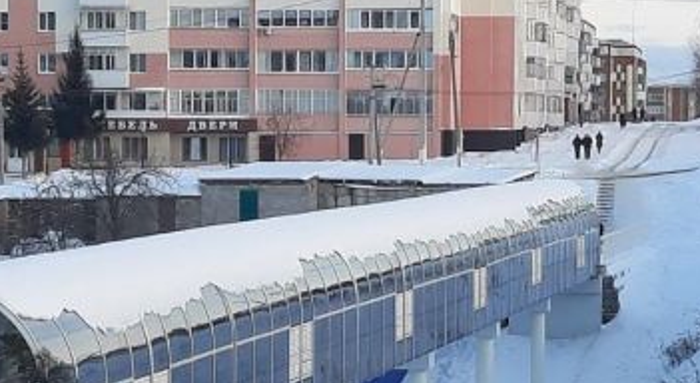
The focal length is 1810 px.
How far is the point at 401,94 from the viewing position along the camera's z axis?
7593cm

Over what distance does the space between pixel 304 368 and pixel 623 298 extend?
24.3 m

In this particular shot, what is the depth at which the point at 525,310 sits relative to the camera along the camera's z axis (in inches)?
1540

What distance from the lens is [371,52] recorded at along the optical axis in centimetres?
7953

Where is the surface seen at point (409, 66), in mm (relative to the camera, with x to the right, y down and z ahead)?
(2557, -5318, 77579)

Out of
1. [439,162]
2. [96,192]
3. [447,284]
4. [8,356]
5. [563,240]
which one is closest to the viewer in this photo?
[8,356]

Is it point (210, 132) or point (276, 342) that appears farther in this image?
point (210, 132)

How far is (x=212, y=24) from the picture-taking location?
7998 cm

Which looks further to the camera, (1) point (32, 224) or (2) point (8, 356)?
(1) point (32, 224)

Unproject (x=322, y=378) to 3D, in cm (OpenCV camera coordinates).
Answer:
(-38, 257, 2495)

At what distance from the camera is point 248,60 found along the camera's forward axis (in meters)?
79.8

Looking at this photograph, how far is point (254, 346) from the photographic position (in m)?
22.1

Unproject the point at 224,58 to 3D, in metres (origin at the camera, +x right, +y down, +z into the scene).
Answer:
(-5.50, -5.81, 79.98)

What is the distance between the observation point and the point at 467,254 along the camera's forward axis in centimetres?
3280

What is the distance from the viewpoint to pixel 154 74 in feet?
263

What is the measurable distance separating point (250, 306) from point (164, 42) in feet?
193

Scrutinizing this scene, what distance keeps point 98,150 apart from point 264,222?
174 ft

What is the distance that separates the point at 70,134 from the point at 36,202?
18117 millimetres

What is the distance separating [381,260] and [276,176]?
29005 mm

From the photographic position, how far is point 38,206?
59.0 m

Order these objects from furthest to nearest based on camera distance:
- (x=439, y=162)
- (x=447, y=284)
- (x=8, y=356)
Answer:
(x=439, y=162) → (x=447, y=284) → (x=8, y=356)

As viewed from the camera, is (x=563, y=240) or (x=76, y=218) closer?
(x=563, y=240)

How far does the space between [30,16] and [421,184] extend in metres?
32.0
